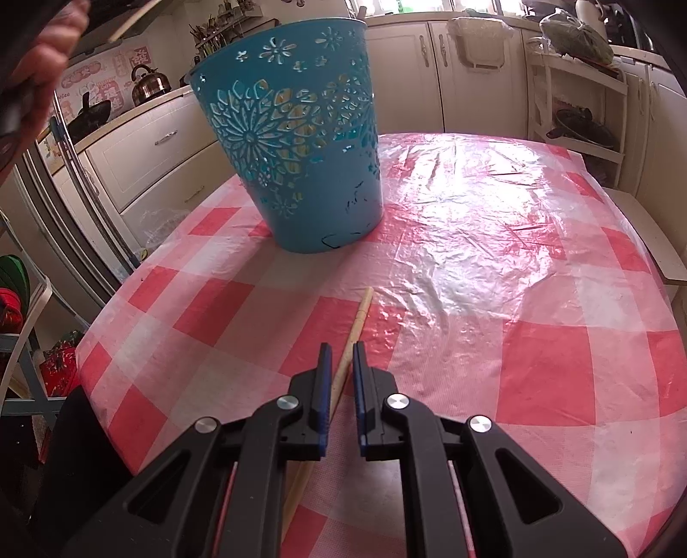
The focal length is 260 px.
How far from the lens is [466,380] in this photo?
0.349 ft

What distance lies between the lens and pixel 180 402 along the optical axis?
12.7 cm

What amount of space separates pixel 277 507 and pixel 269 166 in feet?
0.534

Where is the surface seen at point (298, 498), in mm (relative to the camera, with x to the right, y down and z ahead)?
(-19, 89, 84)

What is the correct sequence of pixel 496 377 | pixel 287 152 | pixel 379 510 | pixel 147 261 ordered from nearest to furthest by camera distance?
pixel 379 510
pixel 496 377
pixel 287 152
pixel 147 261

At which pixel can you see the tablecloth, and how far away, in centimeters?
[515, 300], 12.8 centimeters

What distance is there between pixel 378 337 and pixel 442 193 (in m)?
0.160

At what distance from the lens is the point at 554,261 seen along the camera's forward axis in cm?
13.7

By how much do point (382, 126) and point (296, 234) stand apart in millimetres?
1066

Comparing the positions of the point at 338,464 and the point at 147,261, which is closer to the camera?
the point at 338,464

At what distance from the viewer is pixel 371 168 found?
17.2 cm

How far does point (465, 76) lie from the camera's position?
2.256ft

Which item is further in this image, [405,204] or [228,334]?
[405,204]

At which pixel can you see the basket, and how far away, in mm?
(296,141), 132 mm

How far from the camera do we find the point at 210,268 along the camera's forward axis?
0.221 meters

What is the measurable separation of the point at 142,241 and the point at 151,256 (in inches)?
32.66

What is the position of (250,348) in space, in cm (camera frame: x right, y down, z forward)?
(-5.6, 3.7, 14.9)

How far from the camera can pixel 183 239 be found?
280 mm

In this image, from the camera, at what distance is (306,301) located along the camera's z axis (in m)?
0.167
